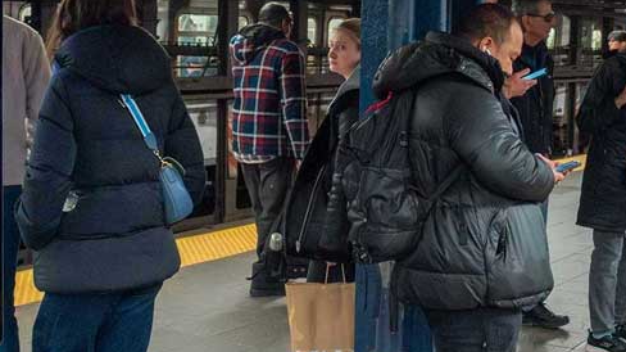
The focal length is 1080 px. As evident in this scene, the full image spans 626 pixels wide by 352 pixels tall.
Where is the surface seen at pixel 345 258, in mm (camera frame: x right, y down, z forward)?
(108, 272, 3564)

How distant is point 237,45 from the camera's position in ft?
20.7

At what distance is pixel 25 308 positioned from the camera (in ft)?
20.5

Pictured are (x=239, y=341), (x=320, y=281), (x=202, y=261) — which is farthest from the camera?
(x=202, y=261)

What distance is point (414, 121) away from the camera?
3155mm

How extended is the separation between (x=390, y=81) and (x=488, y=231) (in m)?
0.53

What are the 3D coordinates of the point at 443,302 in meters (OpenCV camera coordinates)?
(0.37, 0.36, 3.09)

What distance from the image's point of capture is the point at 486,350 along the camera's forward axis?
3.16 m

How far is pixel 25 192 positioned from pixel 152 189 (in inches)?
15.6

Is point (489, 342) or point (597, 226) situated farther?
point (597, 226)

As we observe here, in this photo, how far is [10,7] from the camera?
21.0 ft

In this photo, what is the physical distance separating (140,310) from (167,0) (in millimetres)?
4512

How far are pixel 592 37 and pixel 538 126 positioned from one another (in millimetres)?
10049

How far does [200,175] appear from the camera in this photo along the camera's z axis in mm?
3570

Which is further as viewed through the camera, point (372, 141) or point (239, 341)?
point (239, 341)

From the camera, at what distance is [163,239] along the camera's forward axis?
3395mm

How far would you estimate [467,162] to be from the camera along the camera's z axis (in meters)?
3.07

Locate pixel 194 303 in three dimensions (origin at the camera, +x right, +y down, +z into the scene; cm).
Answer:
(-70, 75, 642)

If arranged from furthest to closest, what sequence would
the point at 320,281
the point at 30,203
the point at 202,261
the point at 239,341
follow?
1. the point at 202,261
2. the point at 239,341
3. the point at 320,281
4. the point at 30,203

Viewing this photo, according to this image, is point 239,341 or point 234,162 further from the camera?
point 234,162

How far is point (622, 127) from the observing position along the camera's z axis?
508 cm

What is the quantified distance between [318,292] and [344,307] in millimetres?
114

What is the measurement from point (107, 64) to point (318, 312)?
55.9 inches
